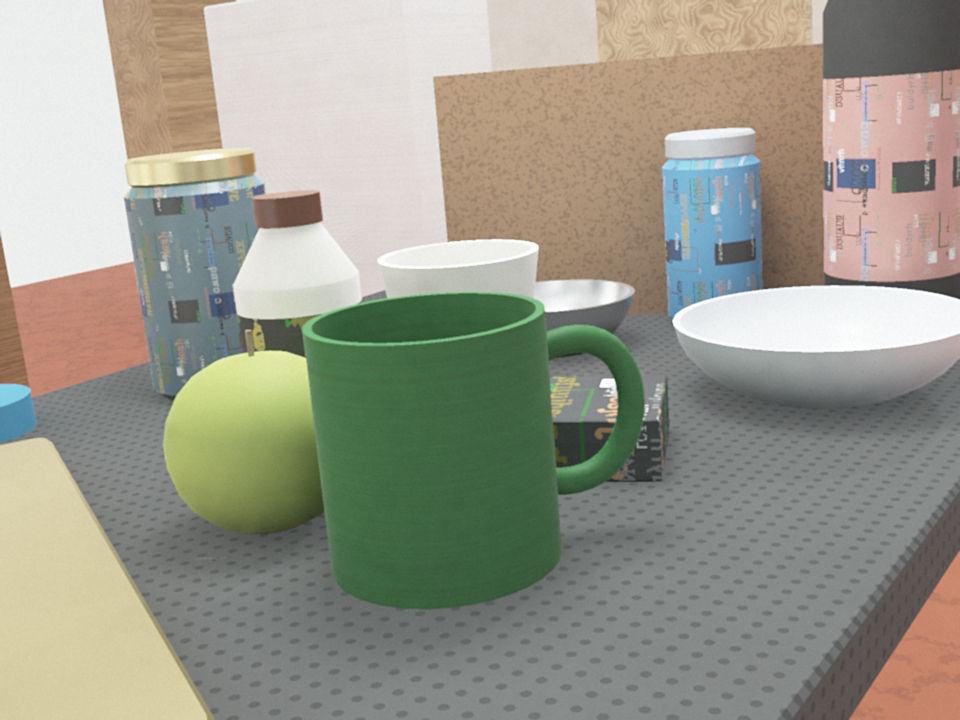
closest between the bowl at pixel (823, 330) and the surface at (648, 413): the surface at (648, 413)
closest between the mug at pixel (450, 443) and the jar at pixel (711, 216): the mug
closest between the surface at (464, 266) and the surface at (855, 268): the surface at (464, 266)
